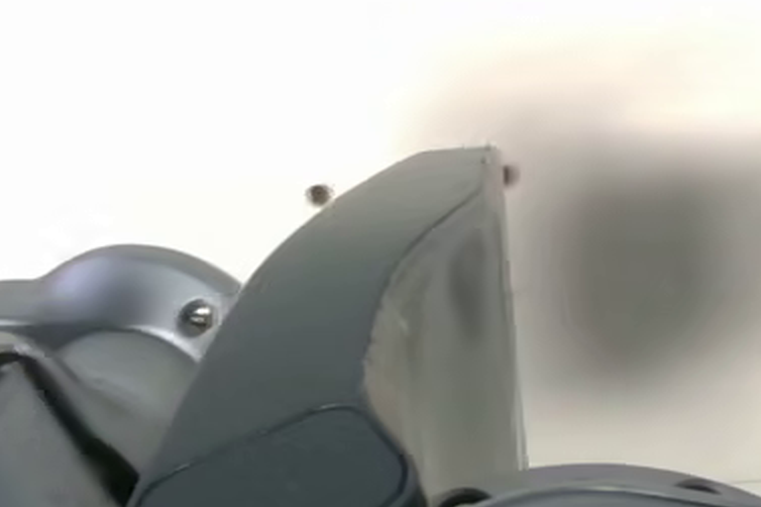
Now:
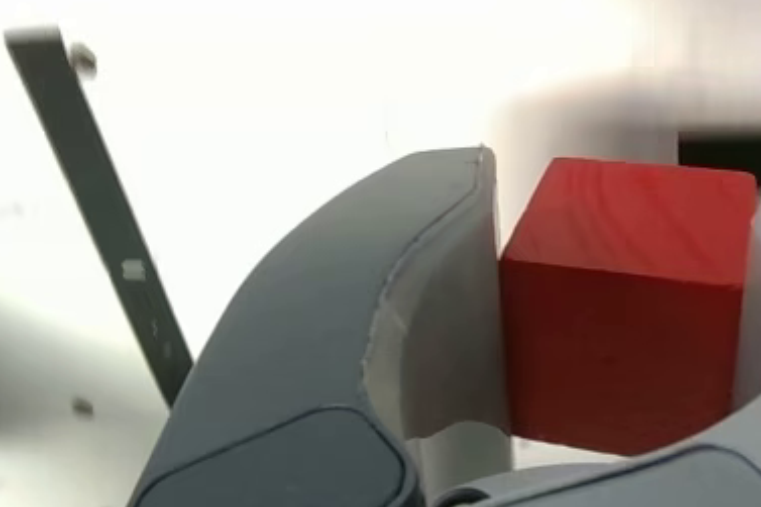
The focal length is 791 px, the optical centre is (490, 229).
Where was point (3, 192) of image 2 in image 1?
hidden
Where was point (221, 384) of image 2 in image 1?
on the gripper
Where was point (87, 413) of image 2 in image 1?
hidden
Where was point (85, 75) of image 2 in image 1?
[501, 184]
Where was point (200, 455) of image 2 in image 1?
on the gripper
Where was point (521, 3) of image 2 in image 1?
out of view
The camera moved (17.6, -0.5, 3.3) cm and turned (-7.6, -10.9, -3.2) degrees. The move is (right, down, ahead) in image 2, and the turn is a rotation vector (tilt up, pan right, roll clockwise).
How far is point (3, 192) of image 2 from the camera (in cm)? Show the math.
In image 1: hidden, so can't triangulate
Estimated depth ~ 25.9 cm
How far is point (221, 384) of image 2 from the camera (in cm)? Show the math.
In image 1: it moves with the camera, so can't triangulate
Estimated depth ~ 8.0 cm
